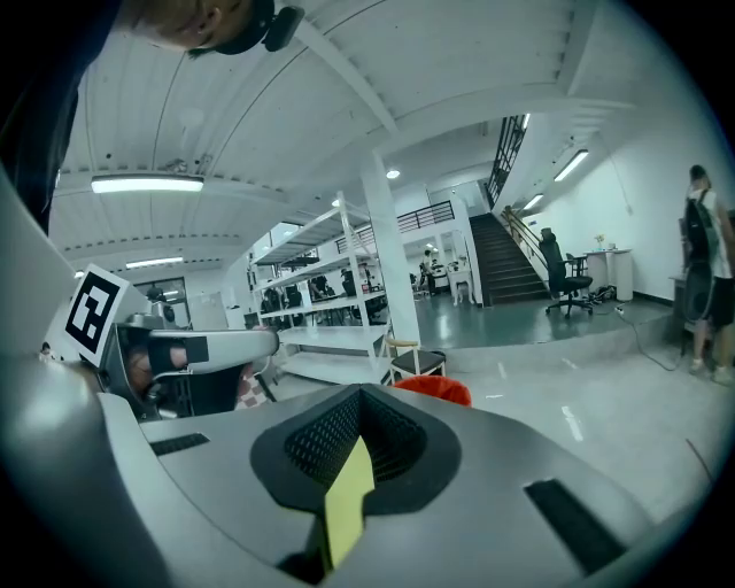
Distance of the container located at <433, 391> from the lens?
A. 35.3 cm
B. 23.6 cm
A.

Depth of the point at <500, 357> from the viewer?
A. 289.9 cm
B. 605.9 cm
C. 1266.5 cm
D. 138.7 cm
D.

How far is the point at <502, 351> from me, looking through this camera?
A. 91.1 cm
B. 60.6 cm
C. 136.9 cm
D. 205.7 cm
C.

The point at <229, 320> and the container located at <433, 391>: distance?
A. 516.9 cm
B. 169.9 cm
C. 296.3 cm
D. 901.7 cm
A.

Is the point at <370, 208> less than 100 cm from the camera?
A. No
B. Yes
A.

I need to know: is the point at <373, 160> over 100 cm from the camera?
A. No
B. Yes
B.

